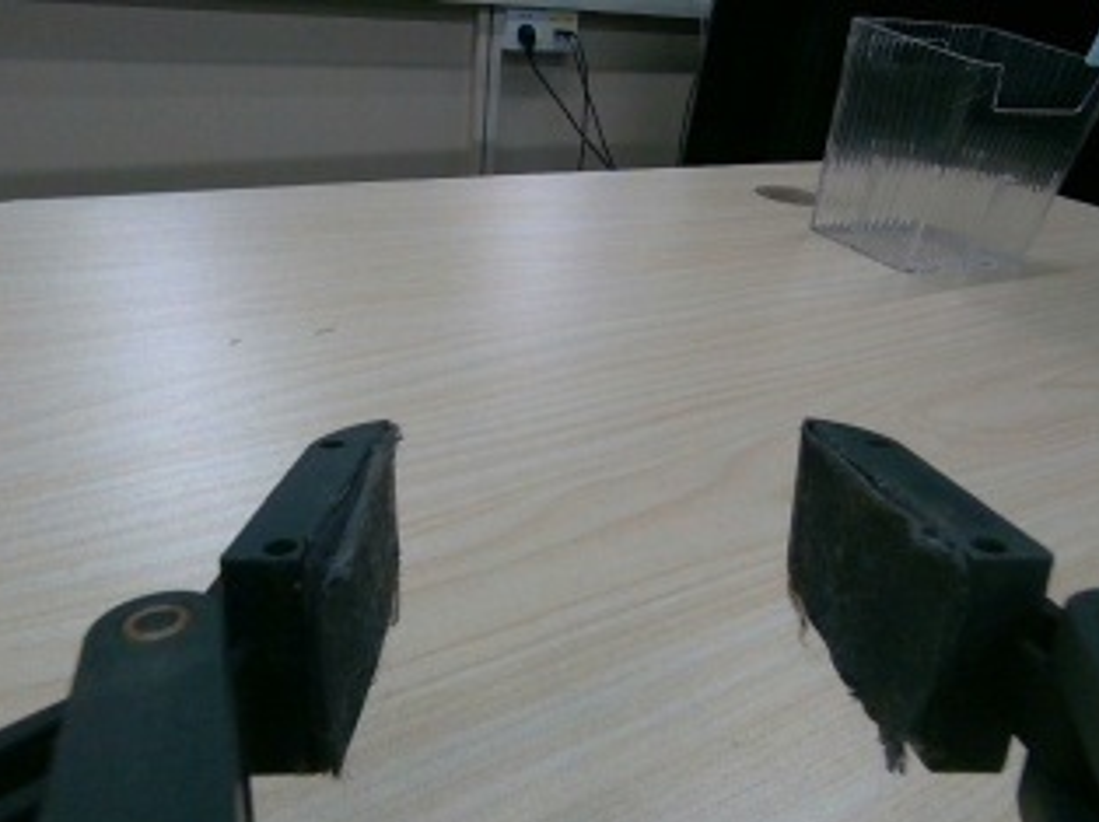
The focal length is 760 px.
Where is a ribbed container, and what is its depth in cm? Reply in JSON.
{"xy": [971, 103], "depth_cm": 35.7}
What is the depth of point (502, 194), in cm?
46.9
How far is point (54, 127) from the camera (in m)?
1.287
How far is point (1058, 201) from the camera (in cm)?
60.1
